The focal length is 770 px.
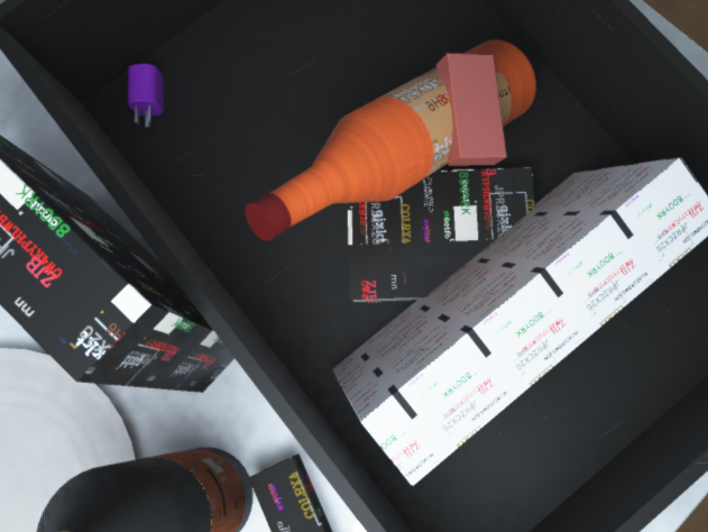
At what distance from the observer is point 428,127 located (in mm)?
604

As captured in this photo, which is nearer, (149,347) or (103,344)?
(103,344)

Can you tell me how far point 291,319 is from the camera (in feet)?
2.36

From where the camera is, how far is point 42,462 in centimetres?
70.9

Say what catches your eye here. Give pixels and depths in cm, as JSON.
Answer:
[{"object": "book", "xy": [431, 230], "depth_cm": 70.0}, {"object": "box", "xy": [522, 306], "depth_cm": 52.5}, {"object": "bottle", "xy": [388, 145], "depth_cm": 58.2}, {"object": "charger", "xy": [145, 91], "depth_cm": 73.0}]

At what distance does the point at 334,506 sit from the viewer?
69.1cm

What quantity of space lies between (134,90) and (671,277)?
53.2 centimetres

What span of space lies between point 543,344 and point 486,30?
37.1 centimetres

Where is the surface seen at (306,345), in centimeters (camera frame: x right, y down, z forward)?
(-4.3, 7.3, 71.5)

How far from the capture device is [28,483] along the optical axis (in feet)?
2.32

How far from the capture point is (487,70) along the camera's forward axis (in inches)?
24.78

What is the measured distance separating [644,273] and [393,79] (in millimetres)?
336

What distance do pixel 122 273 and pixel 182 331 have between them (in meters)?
0.08

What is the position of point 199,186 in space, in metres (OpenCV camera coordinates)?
(-0.149, -0.077, 0.749)

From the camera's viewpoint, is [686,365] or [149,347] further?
[686,365]

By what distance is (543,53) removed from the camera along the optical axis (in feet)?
2.42

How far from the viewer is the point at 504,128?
29.22 inches
